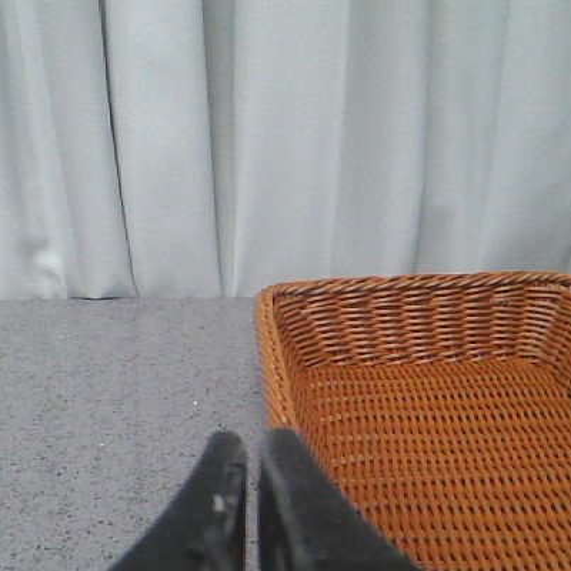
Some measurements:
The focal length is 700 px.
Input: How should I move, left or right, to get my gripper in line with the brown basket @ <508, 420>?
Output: right
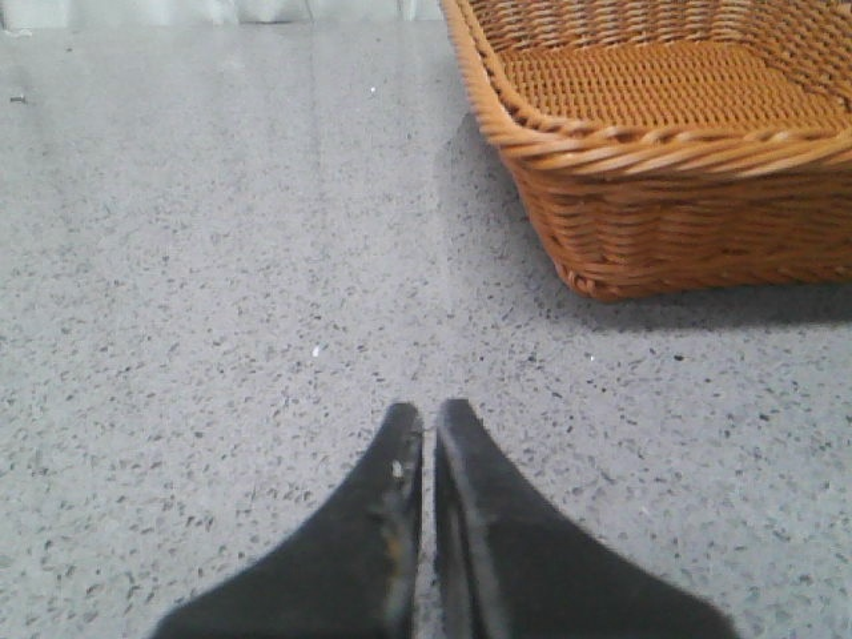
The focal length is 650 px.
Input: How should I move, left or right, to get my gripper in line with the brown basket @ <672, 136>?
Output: right
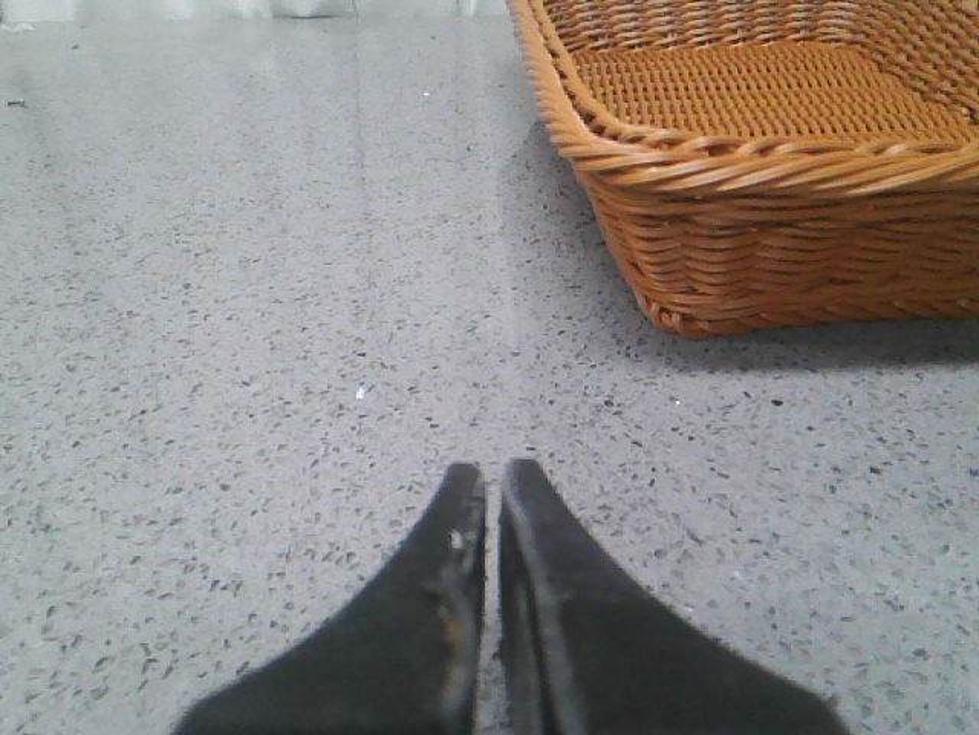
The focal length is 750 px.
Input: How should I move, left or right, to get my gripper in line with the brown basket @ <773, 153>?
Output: right
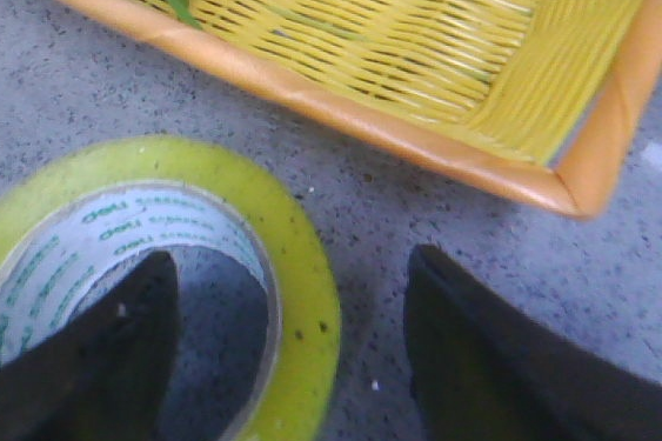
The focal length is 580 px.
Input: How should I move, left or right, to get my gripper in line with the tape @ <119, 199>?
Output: left
